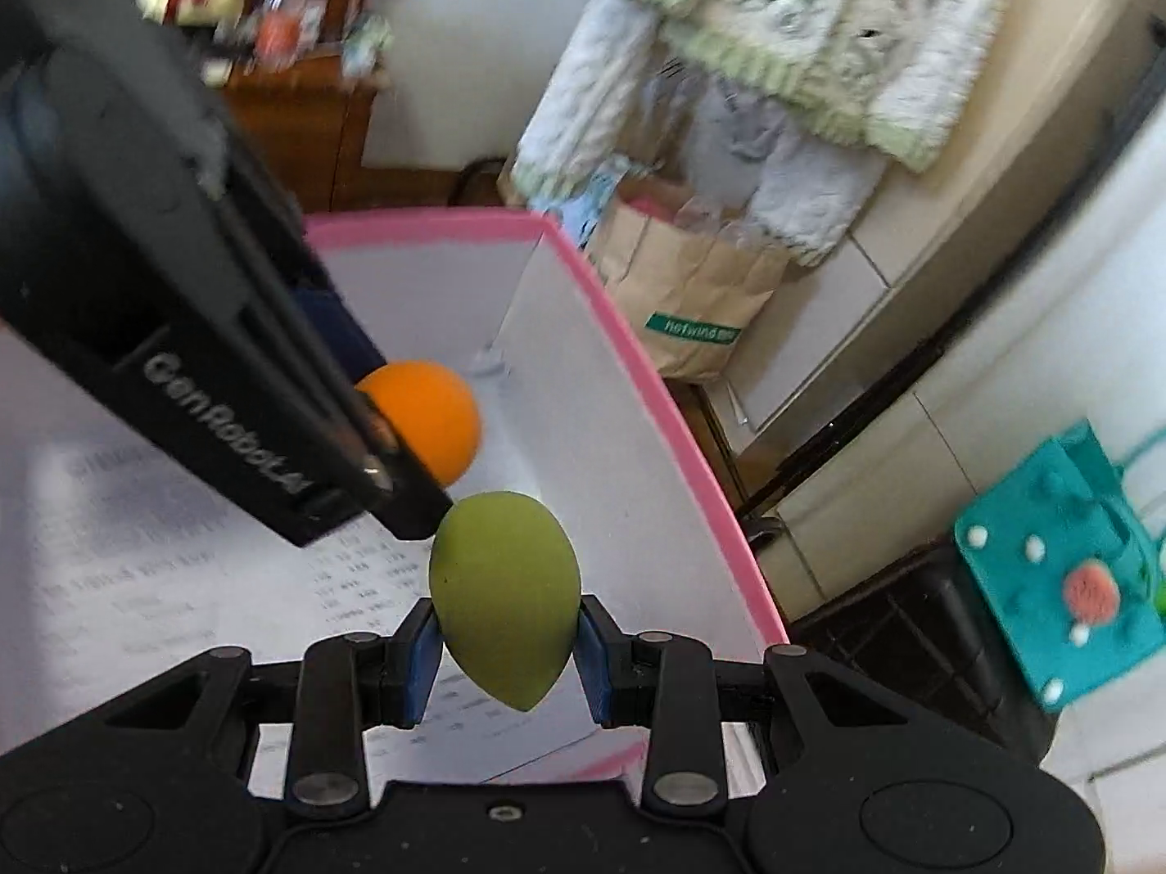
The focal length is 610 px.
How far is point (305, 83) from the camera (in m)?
0.731
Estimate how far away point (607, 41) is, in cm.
60.7
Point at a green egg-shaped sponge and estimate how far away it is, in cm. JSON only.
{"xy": [503, 567], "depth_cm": 13.2}
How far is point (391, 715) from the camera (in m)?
0.099
